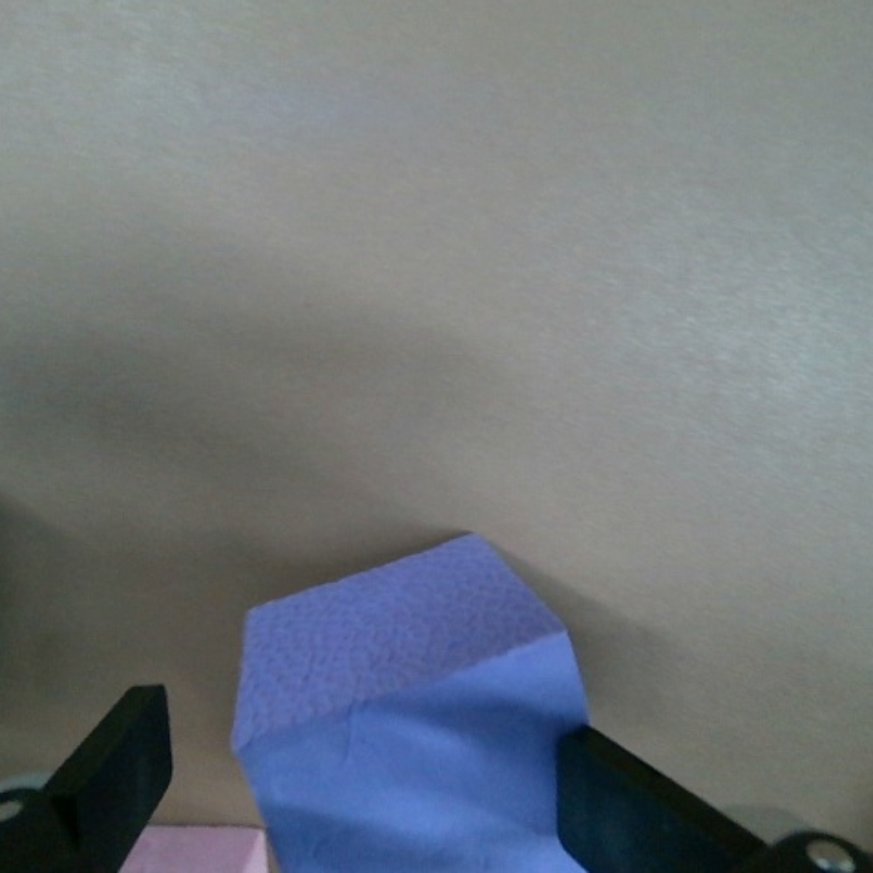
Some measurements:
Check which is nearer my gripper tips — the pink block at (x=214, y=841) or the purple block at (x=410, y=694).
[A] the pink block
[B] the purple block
B
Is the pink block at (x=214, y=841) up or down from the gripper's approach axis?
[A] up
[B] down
B
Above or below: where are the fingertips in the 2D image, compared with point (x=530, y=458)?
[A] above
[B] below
B
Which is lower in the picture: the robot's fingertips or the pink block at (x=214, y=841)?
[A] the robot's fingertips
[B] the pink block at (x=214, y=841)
B
